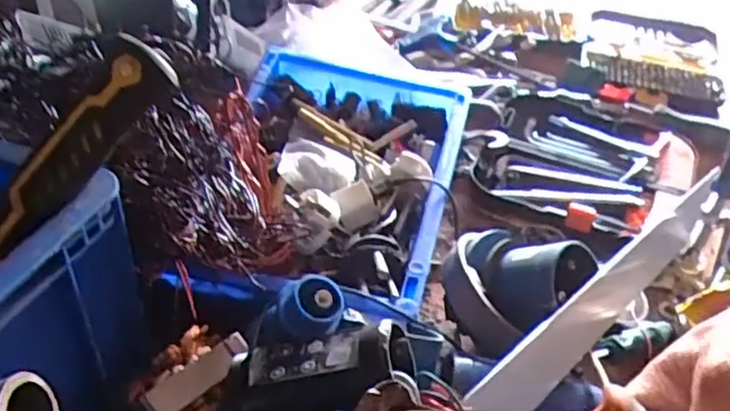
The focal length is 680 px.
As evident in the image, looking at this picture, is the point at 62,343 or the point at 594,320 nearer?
the point at 62,343

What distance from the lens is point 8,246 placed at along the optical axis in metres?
0.363

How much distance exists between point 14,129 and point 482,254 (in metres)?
0.381

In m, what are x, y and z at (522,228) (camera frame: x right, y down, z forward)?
(0.157, 0.023, 0.673)

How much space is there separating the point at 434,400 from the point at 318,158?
0.943 feet

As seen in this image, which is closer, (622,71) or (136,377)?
(136,377)

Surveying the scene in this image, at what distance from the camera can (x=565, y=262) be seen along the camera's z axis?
1.640 feet

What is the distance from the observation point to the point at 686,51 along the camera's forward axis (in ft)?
3.295

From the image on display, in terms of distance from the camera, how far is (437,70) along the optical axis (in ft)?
2.959

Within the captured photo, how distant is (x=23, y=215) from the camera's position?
36.2cm

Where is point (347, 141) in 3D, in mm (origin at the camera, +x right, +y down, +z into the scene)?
(-17, -61, 647)

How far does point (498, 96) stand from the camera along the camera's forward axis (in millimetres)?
857

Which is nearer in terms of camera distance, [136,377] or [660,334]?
[136,377]

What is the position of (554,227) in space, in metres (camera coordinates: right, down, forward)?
(0.187, 0.022, 0.667)

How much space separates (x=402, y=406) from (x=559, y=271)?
30.3cm

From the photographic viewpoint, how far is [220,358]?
43.3cm

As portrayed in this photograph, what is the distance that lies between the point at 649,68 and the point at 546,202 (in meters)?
0.401

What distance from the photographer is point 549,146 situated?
76.6 centimetres

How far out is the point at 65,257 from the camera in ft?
1.199

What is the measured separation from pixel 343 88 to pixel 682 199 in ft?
1.181

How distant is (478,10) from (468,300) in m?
0.739

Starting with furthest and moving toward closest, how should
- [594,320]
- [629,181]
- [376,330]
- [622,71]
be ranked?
[622,71], [629,181], [594,320], [376,330]

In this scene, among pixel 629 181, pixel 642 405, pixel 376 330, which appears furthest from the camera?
pixel 629 181
